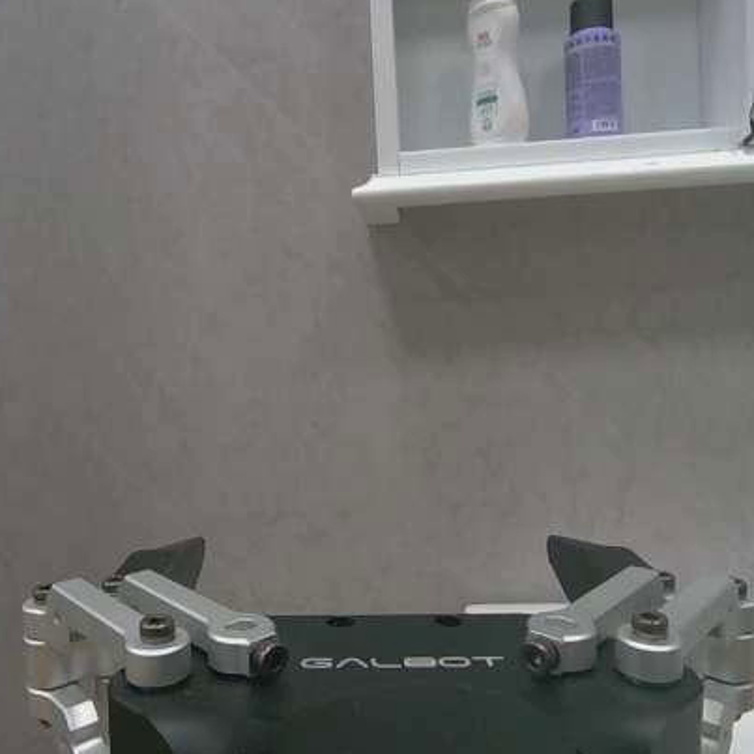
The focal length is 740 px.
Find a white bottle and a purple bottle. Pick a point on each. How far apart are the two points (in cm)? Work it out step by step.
White bottle: pixel (489, 81), depth ≈ 58.0 cm
Purple bottle: pixel (592, 66), depth ≈ 58.8 cm
Difference across the image ≈ 8.6 cm
Depth difference = 58.8 - 58.0 = 0.8 cm
Total distance = √(difference across the image² + depth difference²) = √(8.6² + 0.8²) = 8.6 cm
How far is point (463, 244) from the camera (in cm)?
67.5
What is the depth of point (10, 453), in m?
0.750
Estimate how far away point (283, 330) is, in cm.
70.3
